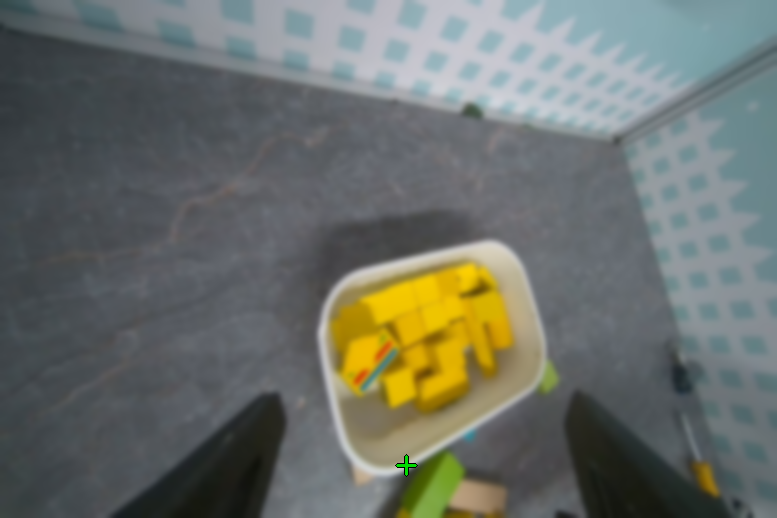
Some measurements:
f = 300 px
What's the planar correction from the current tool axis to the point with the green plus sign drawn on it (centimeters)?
left 1.3 and down 17.6
